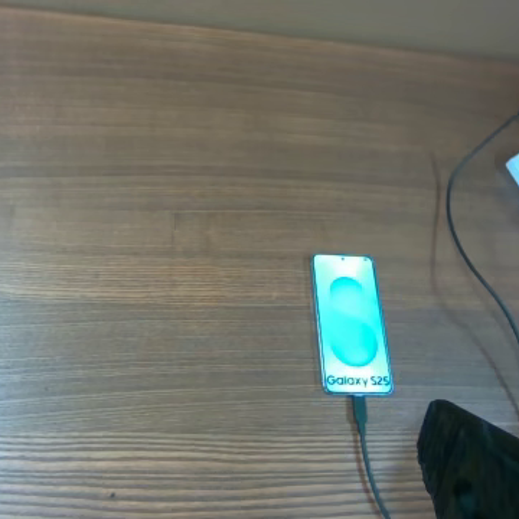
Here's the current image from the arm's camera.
The phone: left or right of the hand?
From what I can see, right.
How far ahead of the fingertips is the phone, measured along the gripper's pointing direction? No need to be exact.
13 inches in the pointing direction.
